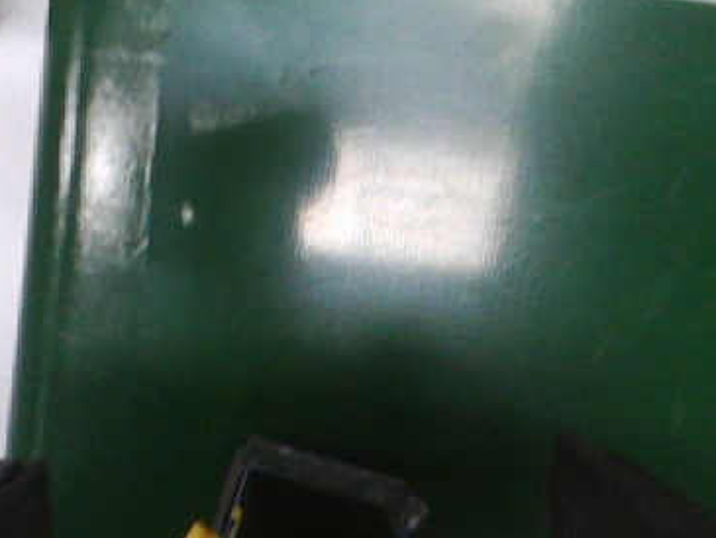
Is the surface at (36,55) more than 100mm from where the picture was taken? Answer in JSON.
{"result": true}
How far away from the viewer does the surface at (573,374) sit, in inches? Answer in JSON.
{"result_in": 7.6}
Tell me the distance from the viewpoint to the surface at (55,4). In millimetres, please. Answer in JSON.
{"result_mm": 179}
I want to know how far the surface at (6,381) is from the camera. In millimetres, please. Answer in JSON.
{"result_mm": 249}
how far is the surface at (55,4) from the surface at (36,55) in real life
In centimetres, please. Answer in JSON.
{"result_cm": 6.7}
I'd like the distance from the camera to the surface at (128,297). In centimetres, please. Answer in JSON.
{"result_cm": 18.3}
